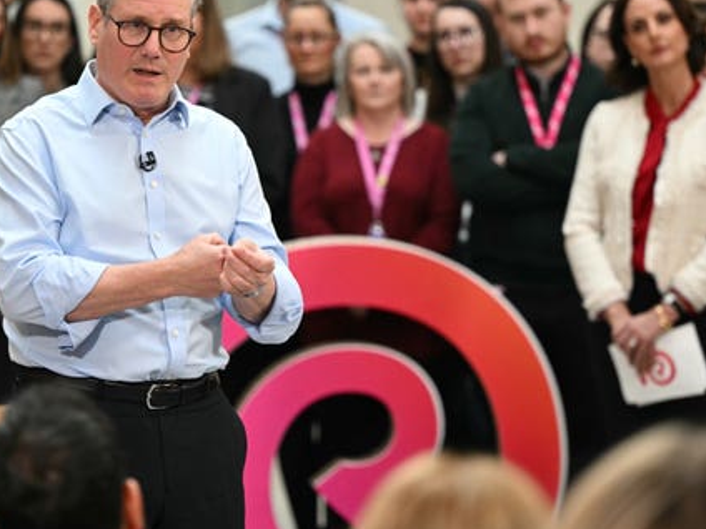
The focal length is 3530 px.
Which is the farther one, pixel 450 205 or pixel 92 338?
pixel 450 205

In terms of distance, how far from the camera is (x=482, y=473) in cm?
313

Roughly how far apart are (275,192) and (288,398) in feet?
3.63

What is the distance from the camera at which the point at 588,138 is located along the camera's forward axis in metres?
10.2

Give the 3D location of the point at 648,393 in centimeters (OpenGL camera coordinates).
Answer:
(82, -36, -981)

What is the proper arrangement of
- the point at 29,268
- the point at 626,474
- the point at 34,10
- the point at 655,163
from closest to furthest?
the point at 626,474
the point at 29,268
the point at 655,163
the point at 34,10

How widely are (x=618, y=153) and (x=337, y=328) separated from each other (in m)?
1.17

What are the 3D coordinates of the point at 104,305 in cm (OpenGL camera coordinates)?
(-42, -7, -588)

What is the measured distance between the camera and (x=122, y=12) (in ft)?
20.0

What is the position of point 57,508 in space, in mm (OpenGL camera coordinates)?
(-341, -282, -4064)

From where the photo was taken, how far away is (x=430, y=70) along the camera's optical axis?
1181cm

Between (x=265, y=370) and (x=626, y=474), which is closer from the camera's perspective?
(x=626, y=474)

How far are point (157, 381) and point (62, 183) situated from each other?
15.0 inches

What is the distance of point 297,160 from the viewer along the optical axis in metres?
11.3

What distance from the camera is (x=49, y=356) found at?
20.1ft

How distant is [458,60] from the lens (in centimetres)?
1158

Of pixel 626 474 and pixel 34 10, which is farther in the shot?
pixel 34 10

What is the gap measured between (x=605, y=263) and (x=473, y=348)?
0.60 meters

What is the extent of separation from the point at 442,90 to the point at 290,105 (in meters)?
0.51

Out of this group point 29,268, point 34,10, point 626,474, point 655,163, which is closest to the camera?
point 626,474

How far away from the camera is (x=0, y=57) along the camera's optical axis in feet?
37.0

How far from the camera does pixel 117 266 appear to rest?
19.4 feet

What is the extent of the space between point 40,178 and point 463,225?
5589mm
